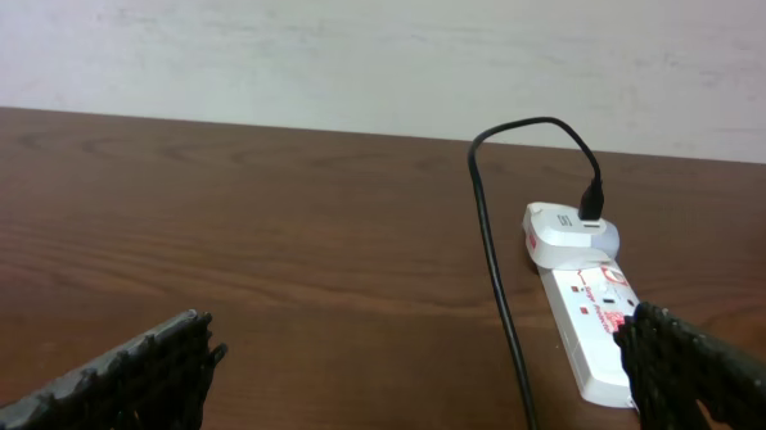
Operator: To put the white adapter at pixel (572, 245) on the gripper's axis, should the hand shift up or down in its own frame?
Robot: down
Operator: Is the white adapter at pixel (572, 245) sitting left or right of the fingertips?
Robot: right
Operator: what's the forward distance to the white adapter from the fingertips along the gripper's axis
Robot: 21 cm
